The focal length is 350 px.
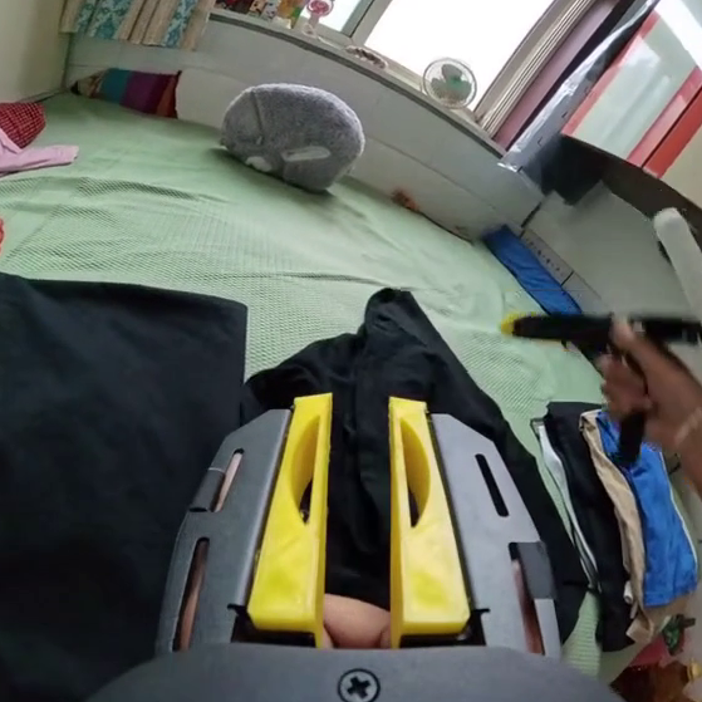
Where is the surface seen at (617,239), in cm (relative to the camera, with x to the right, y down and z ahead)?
(101.7, -48.2, 111.8)

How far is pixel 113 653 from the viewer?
0.11 meters

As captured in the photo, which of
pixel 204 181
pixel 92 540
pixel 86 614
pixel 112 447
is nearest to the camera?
pixel 86 614

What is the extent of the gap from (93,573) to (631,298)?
151.6 centimetres

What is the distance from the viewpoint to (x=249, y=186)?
74.2 cm

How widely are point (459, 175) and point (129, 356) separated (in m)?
1.41

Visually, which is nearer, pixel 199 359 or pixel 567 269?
pixel 199 359

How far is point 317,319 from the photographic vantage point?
44.3 centimetres

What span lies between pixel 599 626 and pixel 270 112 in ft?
3.75

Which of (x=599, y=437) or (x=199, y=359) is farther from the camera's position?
(x=599, y=437)

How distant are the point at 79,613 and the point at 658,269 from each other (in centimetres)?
156.7

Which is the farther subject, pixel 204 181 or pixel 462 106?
pixel 462 106

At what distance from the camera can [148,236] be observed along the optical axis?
0.43 meters

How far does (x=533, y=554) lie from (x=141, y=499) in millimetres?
205

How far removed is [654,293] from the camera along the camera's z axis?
97.0 centimetres

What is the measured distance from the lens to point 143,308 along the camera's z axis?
280 millimetres

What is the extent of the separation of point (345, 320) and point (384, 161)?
101.4cm

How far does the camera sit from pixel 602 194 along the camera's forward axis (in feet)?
3.85

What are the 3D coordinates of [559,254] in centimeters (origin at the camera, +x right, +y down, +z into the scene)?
(88.6, -44.9, 135.3)

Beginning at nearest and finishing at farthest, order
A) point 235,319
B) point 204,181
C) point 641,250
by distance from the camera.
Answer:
point 235,319 < point 204,181 < point 641,250

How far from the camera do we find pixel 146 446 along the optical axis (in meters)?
0.20

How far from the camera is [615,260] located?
3.665 feet

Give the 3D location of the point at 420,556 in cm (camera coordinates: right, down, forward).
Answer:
(1.5, 4.3, 6.5)
